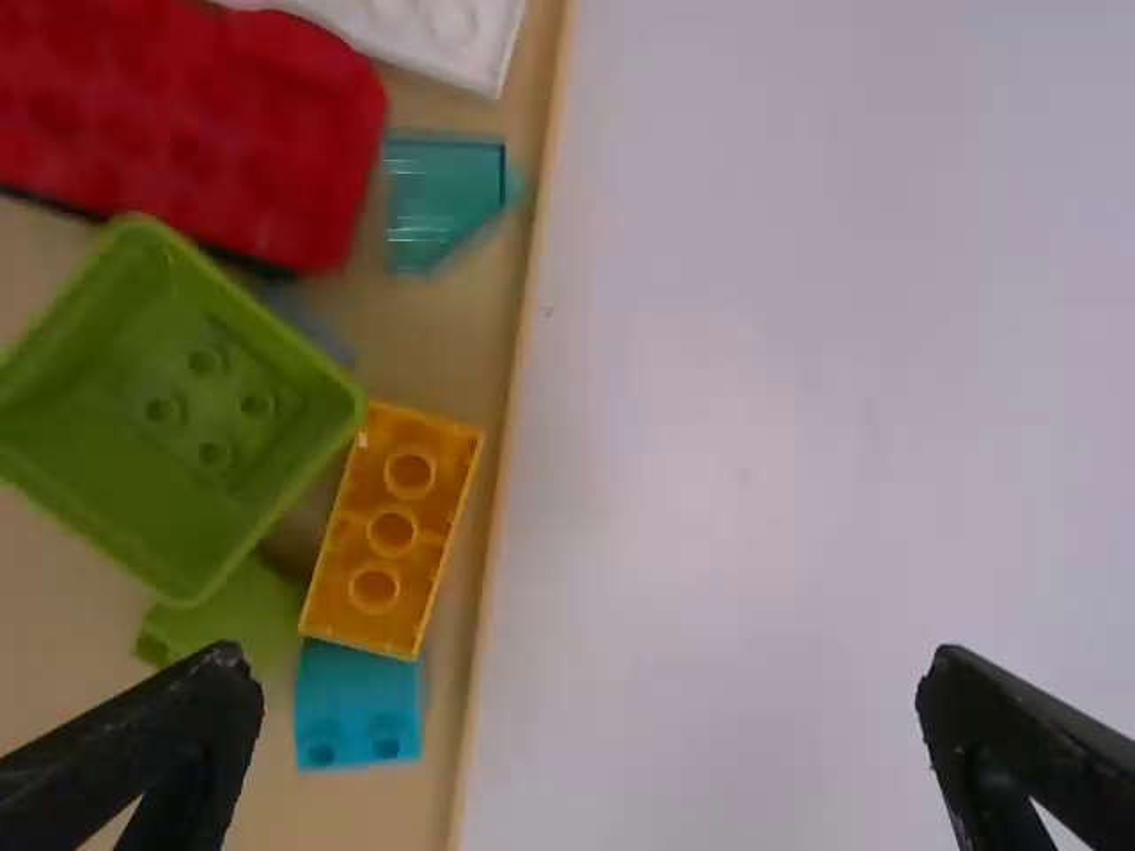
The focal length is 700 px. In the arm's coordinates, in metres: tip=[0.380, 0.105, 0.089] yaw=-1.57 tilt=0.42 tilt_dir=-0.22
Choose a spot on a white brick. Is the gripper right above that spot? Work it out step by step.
White brick: pixel (446, 32)
Spot straight below the gripper: (547, 524)
Error right in the image ~ -0.027 m
Error up in the image ~ 0.135 m
Image right, in the arm's axes = (cos(yaw), sin(yaw)) = (cos(-1.57), sin(-1.57)) = (0.001, -1.000)
Image up, in the arm's axes = (-sin(yaw), cos(yaw)) = (1.000, 0.001)
Move = error right * image right + error up * image up = -0.027 * (0.001, -1.000) + 0.135 * (1.000, 0.001) = (0.135, 0.027) m
New position = tip + move = (0.380, 0.105) + (0.135, 0.027) = (0.515, 0.132) m
Distance to move = sqrt(0.135**2 + 0.027**2) = 0.138 m
Lined up (within 0.02 m)? 0.138 >= 0.02, so no
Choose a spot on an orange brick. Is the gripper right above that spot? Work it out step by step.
Orange brick: pixel (392, 529)
Spot straight below the gripper: (547, 524)
Error right in the image ~ -0.042 m
Error up in the image ~ 0.005 m
Image right, in the arm's axes = (cos(yaw), sin(yaw)) = (cos(-1.57), sin(-1.57)) = (0.001, -1.000)
Image up, in the arm's axes = (-sin(yaw), cos(yaw)) = (1.000, 0.001)
Move = error right * image right + error up * image up = -0.042 * (0.001, -1.000) + 0.005 * (1.000, 0.001) = (0.005, 0.042) m
New position = tip + move = (0.380, 0.105) + (0.005, 0.042) = (0.385, 0.147) m
Distance to move = sqrt(0.005**2 + 0.042**2) = 0.042 m
Lined up (within 0.02 m)? 0.042 >= 0.02, so no
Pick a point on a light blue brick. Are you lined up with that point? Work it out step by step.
Light blue brick: pixel (359, 708)
Spot straight below the gripper: (547, 524)
Error right in the image ~ -0.051 m
Error up in the image ~ -0.042 m
Image right, in the arm's axes = (cos(yaw), sin(yaw)) = (cos(-1.57), sin(-1.57)) = (0.001, -1.000)
Image up, in the arm's axes = (-sin(yaw), cos(yaw)) = (1.000, 0.001)
Move = error right * image right + error up * image up = -0.051 * (0.001, -1.000) + (-0.042) * (1.000, 0.001) = (-0.042, 0.051) m
New position = tip + move = (0.380, 0.105) + (-0.042, 0.051) = (0.338, 0.156) m
Distance to move = sqrt((-0.042)**2 + 0.051**2) = 0.066 m
Lined up (within 0.02 m)? 0.066 >= 0.02, so no
